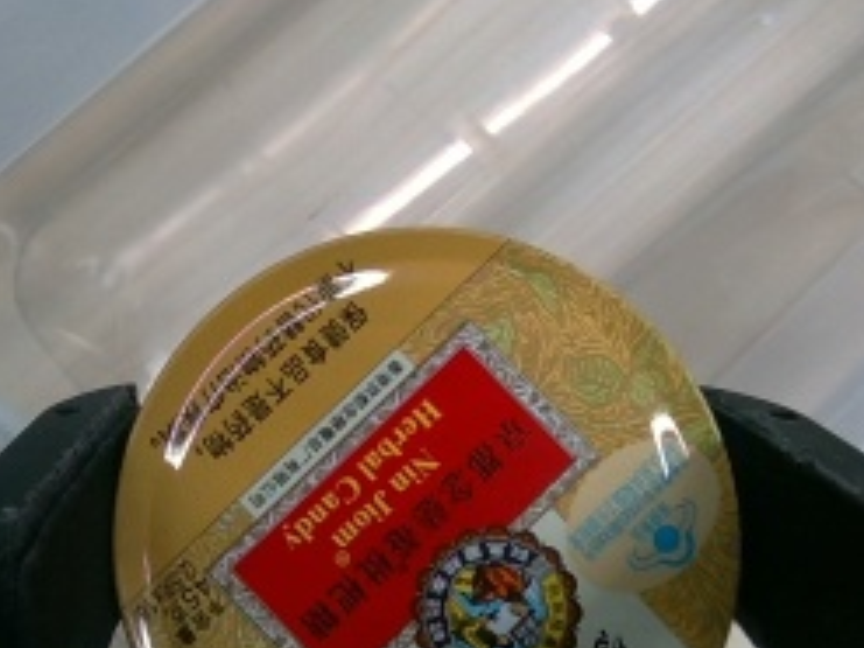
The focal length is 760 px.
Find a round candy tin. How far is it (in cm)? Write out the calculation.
Pixel: (425, 541)
Opposite edges: (120, 516), (736, 516)
Size in the image = 736 − 120 = 616 px
Real size ≈ 6.6 cm
Depth = focal length × real size ÷ size in the image = 760 × 6.6 ÷ 616 = 8.1 cm
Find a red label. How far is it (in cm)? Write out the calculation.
Pixel: (452, 467)
Opposite edges: (287, 628), (517, 403)
Size in the image = √((517 − 287)² + (628 − 403)²) = 322 px
Real size ≈ 3.3 cm
Depth = focal length × real size ÷ size in the image = 760 × 3.3 ÷ 322 = 7.8 cm
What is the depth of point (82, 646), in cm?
7.9
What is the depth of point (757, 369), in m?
0.220
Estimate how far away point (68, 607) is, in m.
0.075
